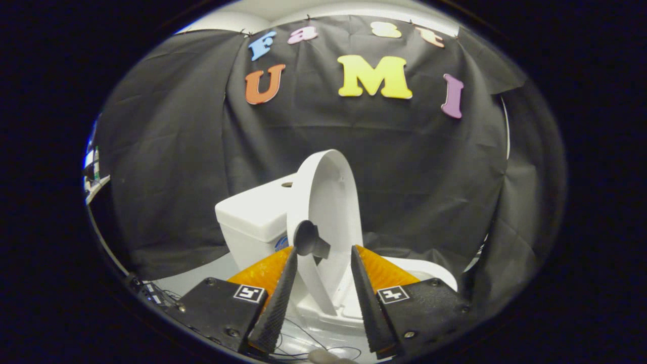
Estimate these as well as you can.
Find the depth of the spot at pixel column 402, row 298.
6.1 centimetres
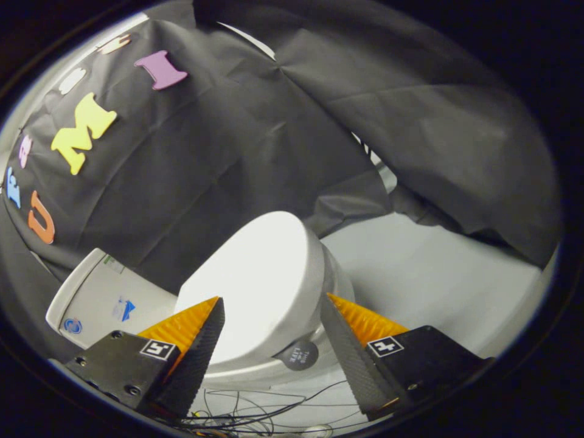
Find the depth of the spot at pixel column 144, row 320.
33.5 centimetres
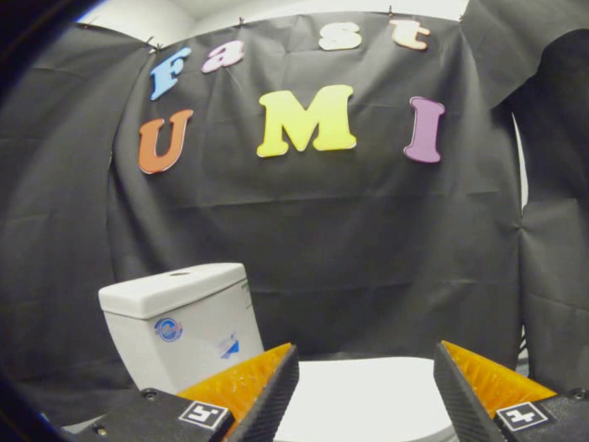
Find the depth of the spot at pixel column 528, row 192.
75.5 centimetres
